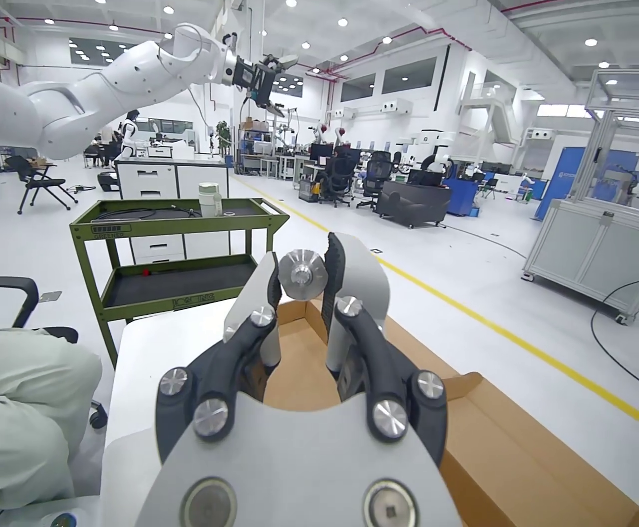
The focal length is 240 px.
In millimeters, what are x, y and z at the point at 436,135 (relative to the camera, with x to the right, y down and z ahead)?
(1943, -1835, 3565)

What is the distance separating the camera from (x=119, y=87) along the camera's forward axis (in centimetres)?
43.6

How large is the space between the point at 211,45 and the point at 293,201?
4273 mm

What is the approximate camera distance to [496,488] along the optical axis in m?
0.282

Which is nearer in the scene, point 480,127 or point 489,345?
point 489,345

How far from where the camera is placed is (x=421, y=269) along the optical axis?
238.5 centimetres

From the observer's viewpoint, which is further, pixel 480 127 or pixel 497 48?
pixel 480 127

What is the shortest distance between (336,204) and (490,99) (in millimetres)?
4523

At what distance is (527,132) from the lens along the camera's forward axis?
5.857 meters

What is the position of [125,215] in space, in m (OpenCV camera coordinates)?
(-0.750, -0.162, 0.957)

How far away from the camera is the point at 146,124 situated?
5980 mm

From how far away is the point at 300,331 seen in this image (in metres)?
0.614

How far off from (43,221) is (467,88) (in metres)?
8.287

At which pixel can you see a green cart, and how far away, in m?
(175, 249), 1.975 m

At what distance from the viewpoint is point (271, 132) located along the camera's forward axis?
6379 mm

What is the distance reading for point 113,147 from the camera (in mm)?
4546

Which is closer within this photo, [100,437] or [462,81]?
[100,437]

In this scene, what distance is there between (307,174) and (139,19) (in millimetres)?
5454
